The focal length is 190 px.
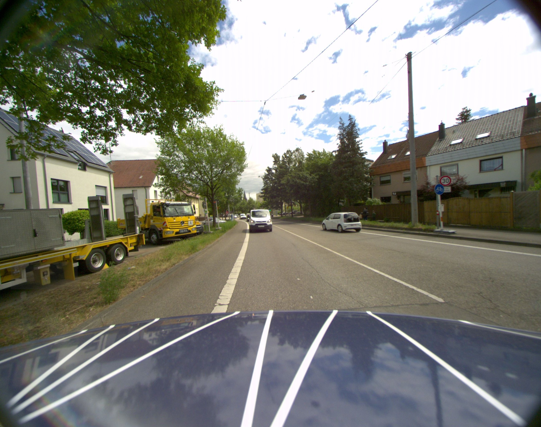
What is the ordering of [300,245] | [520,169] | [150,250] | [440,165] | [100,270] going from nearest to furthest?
[100,270] → [300,245] → [150,250] → [520,169] → [440,165]

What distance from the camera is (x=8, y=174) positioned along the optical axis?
16.3 metres

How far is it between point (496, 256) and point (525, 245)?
94.8 inches

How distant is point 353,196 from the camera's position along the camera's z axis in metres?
25.5

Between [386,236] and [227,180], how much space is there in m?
15.1

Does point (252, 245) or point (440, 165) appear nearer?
point (252, 245)

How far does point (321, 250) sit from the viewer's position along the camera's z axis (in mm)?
8231

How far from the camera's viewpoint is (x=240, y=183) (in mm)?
19279

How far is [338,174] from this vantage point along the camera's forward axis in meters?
25.2

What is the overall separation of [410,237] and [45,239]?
1534cm

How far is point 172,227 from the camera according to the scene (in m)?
11.5

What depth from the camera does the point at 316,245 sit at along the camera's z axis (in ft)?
30.9

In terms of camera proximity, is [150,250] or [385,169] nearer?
[150,250]

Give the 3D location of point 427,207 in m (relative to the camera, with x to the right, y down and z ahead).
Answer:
(11.62, -0.57, 14.18)

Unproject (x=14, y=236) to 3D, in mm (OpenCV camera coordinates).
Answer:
(-5593, 459, 4126)

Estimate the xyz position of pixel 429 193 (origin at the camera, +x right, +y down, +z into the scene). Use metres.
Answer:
(15.58, -2.17, 18.79)

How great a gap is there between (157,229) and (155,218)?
705mm

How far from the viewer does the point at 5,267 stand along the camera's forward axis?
4.05 metres

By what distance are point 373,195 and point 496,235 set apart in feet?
54.9

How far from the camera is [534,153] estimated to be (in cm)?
1506

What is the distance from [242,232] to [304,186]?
14305 mm

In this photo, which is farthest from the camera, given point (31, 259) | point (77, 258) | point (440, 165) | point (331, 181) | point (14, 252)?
point (331, 181)

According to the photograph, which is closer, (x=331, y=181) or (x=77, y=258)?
(x=77, y=258)
